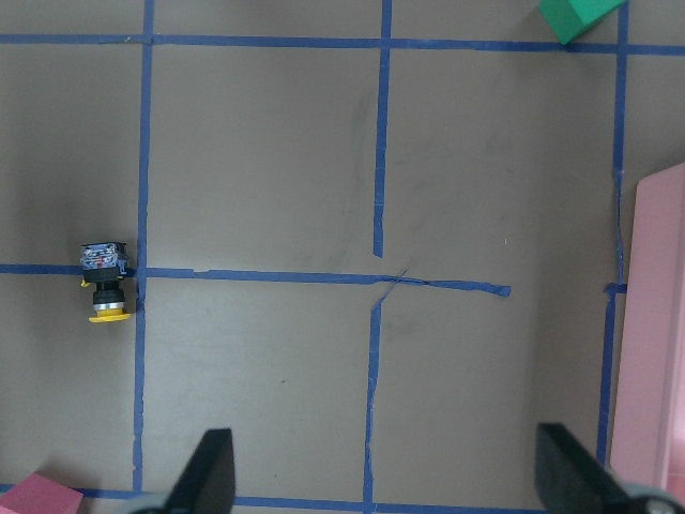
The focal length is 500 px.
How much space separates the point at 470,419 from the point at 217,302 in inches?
11.22

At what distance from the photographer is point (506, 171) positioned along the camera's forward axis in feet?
1.630

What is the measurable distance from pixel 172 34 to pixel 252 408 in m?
0.389

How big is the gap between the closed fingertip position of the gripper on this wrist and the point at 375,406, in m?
0.363

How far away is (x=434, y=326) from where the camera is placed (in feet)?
1.658

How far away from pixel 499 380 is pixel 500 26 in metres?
0.354

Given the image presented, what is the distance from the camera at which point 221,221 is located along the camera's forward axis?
0.508m

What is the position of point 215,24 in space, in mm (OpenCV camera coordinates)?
(-129, -236, 499)

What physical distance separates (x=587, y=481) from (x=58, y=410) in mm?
552

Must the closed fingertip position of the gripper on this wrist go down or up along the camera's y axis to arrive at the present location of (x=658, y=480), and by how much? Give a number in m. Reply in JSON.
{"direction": "down", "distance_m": 0.126}

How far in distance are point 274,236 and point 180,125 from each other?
147mm

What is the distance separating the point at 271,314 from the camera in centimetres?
51.0

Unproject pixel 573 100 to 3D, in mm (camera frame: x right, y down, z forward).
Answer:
(227, -157, 492)

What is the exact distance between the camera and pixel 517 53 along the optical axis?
49.1 centimetres

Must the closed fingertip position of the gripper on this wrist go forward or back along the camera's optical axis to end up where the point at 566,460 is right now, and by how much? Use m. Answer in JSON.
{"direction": "back", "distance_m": 0.036}

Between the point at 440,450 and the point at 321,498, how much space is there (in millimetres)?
133

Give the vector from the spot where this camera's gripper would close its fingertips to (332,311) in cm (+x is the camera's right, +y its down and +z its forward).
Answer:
(-2.4, -0.4, 34.8)

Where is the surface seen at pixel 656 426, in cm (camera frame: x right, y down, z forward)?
(26.5, 14.3, 41.9)

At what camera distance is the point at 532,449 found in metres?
0.507

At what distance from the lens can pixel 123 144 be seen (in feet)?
1.666

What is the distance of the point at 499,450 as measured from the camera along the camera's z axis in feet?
1.666

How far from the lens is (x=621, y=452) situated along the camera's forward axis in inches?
18.84
